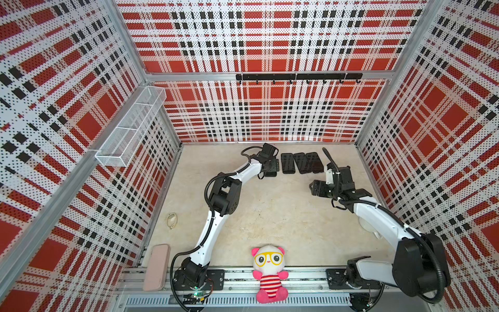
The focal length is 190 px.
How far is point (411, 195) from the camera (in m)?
0.84
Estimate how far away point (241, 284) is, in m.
0.74
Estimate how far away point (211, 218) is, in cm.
65.4
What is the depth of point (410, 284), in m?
0.42
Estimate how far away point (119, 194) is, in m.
0.77
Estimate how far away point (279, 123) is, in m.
1.19
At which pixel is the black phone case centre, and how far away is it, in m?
(287, 159), 1.131 m
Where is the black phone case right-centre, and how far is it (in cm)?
(301, 160), 112.1 cm
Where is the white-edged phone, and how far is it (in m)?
(314, 161), 1.157 m
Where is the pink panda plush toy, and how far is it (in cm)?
(269, 260), 72.2 cm
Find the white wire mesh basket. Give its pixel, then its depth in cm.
(118, 150), 69.3 cm
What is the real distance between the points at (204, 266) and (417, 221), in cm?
88.5
